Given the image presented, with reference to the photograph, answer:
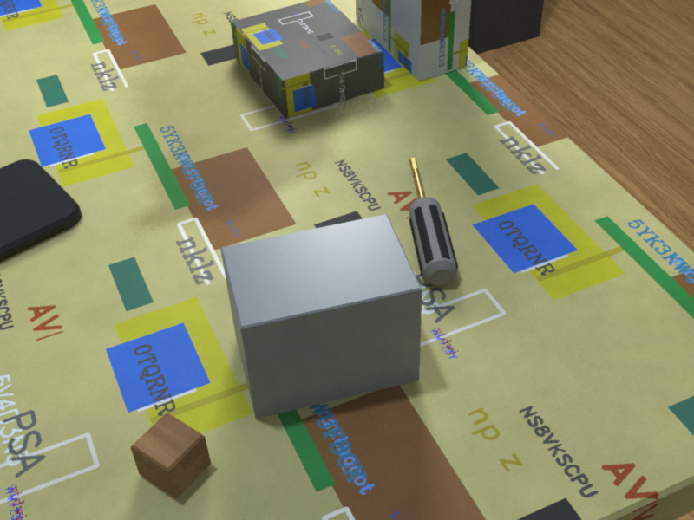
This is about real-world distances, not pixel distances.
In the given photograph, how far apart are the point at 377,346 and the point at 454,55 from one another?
270 mm

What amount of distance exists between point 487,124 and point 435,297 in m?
0.151

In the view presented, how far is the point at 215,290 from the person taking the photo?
46.4 cm

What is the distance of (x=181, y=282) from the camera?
469 mm

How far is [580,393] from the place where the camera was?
409 mm

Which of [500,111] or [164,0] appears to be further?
[164,0]

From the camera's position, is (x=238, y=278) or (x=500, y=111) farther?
(x=500, y=111)

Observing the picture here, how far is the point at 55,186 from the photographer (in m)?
0.517

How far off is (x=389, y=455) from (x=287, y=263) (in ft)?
0.302

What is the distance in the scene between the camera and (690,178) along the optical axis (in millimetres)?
1773

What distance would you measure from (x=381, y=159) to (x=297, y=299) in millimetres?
184

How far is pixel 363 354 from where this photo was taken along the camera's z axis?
1.293ft

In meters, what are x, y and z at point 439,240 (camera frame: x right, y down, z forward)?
(0.046, -0.010, 0.459)

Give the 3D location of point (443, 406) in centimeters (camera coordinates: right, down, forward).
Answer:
(4.3, 6.5, 40.7)

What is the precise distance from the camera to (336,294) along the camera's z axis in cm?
37.6

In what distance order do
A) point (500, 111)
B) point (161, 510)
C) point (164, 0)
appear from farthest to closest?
1. point (164, 0)
2. point (500, 111)
3. point (161, 510)

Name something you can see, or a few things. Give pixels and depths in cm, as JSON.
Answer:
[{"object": "box", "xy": [307, 56], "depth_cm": 57.2}, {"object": "cube", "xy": [171, 455], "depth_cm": 36.7}]

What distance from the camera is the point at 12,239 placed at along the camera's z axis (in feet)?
1.592
